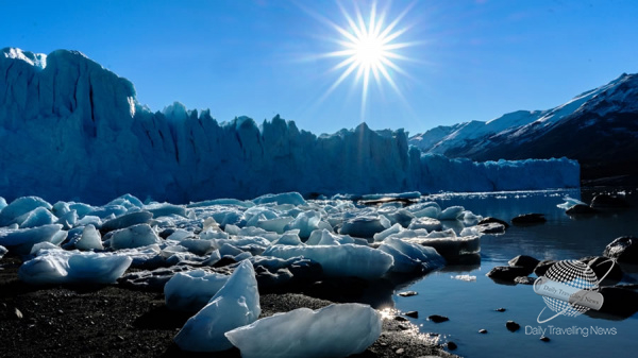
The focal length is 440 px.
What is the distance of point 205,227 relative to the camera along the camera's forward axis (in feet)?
31.4

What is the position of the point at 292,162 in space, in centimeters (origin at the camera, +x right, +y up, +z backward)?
(-167, 109, -2814)

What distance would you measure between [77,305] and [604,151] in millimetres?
79835

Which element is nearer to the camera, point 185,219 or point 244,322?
point 244,322

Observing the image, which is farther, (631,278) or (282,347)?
(631,278)

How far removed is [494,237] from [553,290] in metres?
5.17

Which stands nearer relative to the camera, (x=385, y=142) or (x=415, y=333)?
(x=415, y=333)

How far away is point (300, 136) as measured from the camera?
28891 mm

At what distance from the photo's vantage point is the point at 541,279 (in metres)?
4.75

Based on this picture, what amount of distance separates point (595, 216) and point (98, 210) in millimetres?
14795

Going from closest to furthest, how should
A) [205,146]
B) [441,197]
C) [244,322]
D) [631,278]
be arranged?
[244,322] → [631,278] → [205,146] → [441,197]

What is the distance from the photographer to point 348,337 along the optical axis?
2494 mm

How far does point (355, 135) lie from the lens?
30.9 meters

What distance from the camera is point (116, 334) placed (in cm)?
291

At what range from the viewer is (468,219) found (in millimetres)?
13359

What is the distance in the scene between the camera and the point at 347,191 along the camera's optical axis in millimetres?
30406

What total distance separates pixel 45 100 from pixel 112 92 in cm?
282

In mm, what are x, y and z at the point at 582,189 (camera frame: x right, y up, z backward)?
(22124, -894, -36844)

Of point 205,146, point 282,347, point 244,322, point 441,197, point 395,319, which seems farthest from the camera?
point 441,197

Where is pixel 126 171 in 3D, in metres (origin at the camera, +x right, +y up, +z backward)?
(-9.14, 0.35, -20.75)

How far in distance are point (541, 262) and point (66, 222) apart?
948 cm

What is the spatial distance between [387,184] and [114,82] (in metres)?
19.1

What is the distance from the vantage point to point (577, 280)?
4598mm
